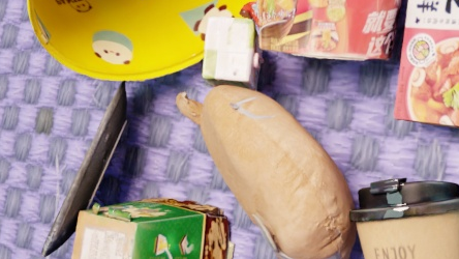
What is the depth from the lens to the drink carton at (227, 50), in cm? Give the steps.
Edge pixels: (223, 13), (223, 84)
Actual size parallel to the image plane ≈ 6.2 cm
Apparent size = 84 - 13 = 71 px
Focal length ≈ 950 px
Distance from the camera = focal length * actual size / apparent size = 950 * 6.2 / 71 = 83.0 cm
